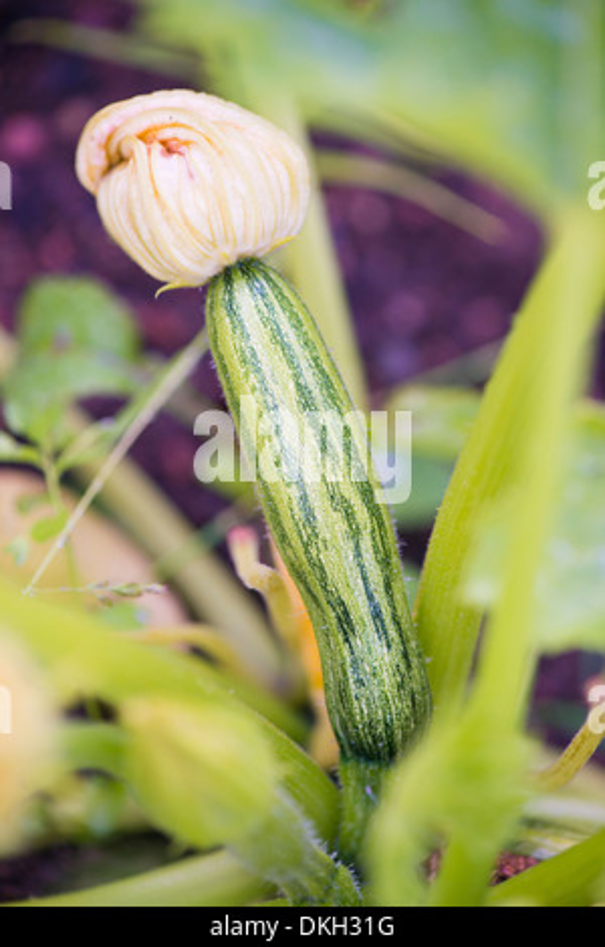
Q: Width across the closed flower bud at <192, 182>, please. (Unit: centimetres) Roughly is fine.
A: 6cm
Q: From this photo, how wide is the zucchini (centimetres)? Roughly is fine.
A: 3cm
Q: How long is the zucchini, as best you can tell (centimetres)? Roughly is fine.
A: 14cm
Q: So how far away from us is the closed flower bud at <192, 182> in this picture (centimetres)? Roughly is fine.
A: 35cm
Q: For this image, determine the depth of the zucchini. (Unit: centimetres) Roughly is fine.
A: 38cm
